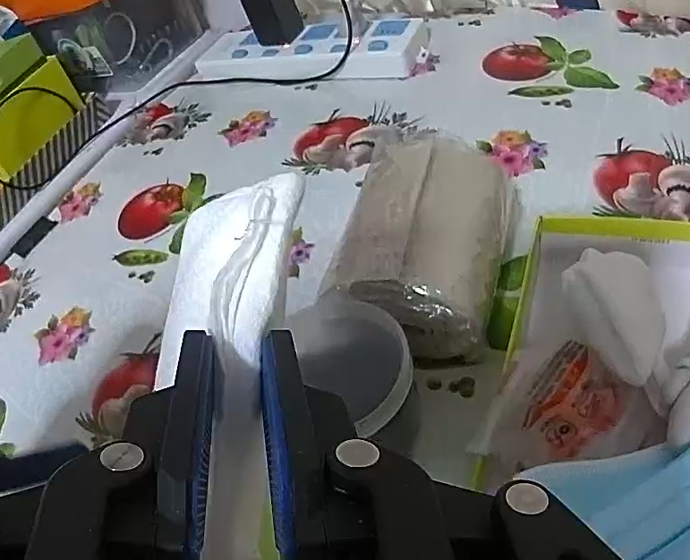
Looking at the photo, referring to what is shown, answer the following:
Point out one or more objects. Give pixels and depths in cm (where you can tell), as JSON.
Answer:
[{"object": "folded white towel", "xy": [234, 252], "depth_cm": 13.0}, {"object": "clear tub", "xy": [355, 366]}, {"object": "beige fabric roll", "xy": [431, 234], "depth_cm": 26.4}, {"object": "white power strip", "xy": [315, 46], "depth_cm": 52.0}, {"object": "blue face mask", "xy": [668, 513]}, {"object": "small printed packet", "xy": [570, 397], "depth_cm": 21.8}]

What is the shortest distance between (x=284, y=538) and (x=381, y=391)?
14.9 centimetres

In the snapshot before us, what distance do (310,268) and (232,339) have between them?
0.236 metres

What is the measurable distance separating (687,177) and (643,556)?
0.267 m

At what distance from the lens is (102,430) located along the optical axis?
310 mm

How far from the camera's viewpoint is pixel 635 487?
0.545ft

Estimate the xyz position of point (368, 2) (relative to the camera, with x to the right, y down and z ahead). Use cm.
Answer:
(3.7, -31.1, 57.0)

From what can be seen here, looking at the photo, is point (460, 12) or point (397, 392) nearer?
point (397, 392)

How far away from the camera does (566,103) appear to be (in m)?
0.402

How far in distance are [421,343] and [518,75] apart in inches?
11.40

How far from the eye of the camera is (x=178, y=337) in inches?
5.09

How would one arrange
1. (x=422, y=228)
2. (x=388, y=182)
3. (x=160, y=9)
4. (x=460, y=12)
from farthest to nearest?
(x=160, y=9), (x=460, y=12), (x=388, y=182), (x=422, y=228)

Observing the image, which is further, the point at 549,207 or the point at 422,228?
the point at 549,207

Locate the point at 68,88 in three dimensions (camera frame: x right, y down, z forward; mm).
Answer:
(-335, -234, 584)

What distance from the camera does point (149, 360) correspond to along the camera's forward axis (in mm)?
339

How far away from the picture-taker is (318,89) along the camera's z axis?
0.511 metres

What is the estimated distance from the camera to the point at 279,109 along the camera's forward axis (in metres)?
0.504

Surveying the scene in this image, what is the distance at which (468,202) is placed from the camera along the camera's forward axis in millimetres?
281
